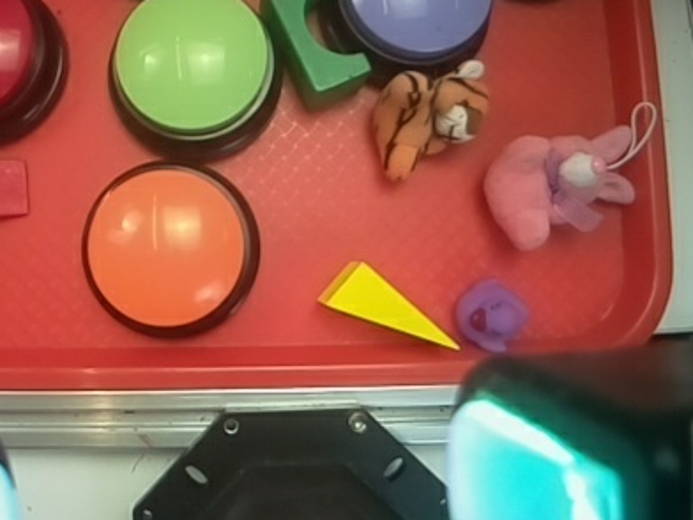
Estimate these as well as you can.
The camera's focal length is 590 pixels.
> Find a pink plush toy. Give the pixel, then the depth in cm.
536,190, 29.1 centimeters
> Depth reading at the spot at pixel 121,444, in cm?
27.4 centimeters.
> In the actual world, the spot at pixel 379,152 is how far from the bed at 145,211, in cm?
Not in the image.
